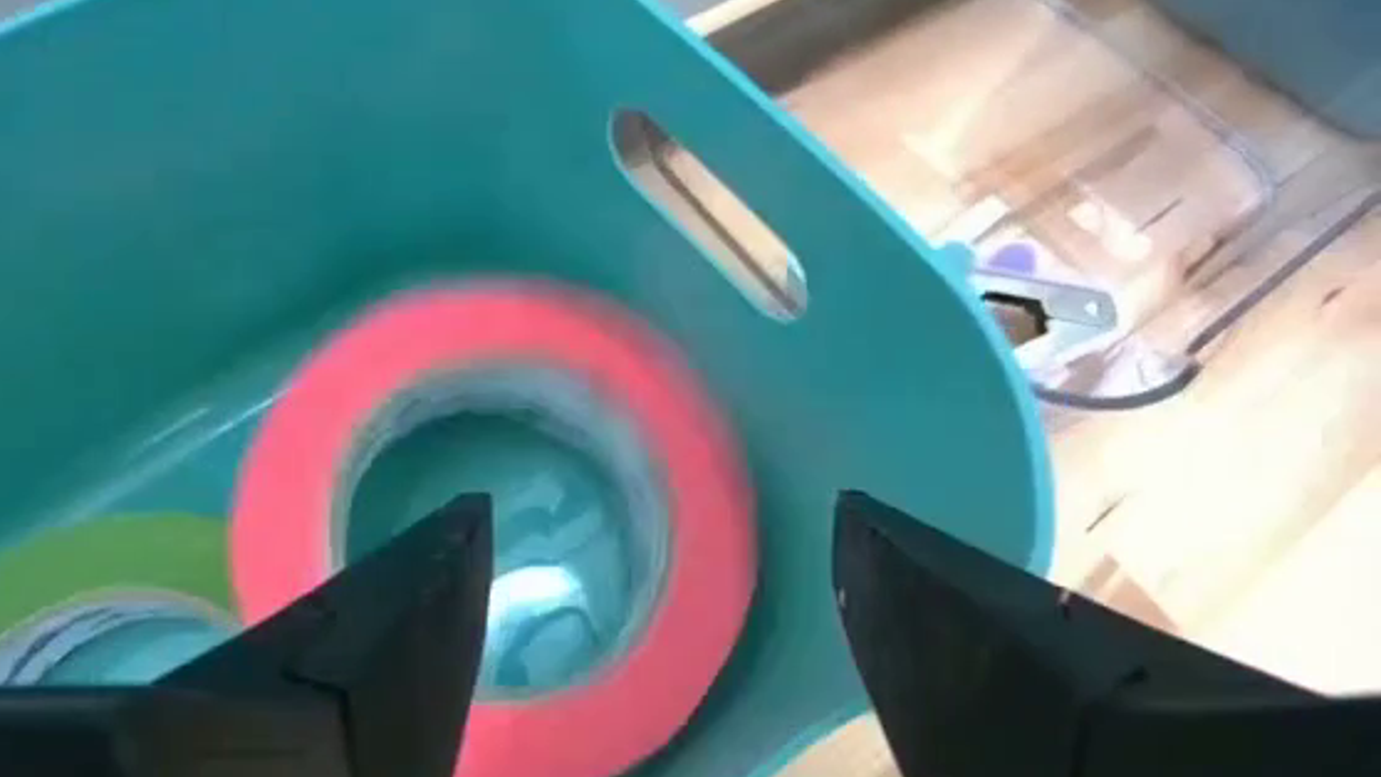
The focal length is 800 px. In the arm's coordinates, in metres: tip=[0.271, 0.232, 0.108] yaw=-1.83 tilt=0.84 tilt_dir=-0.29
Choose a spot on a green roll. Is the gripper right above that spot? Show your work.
Green roll: pixel (102, 600)
Where the gripper would land: (622, 664)
Offset right in the image ≈ -0.134 m
Offset up in the image ≈ 0.012 m
Image right, in the arm's axes = (cos(yaw), sin(yaw)) = (cos(-1.83), sin(-1.83)) = (-0.256, -0.967)
Image up, in the arm's axes = (-sin(yaw), cos(yaw)) = (0.967, -0.256)
Move = offset right × image right + offset up × image up = -0.134 × (-0.256, -0.967) + 0.012 × (0.967, -0.256) = (0.046, 0.127) m
Goal = tip + move = (0.271, 0.232) + (0.046, 0.127) = (0.317, 0.359) m
Length of the move = √(0.046² + 0.127²) = 0.135 m
Lined up (within 0.02 m)? 0.135 ≥ 0.02, so no
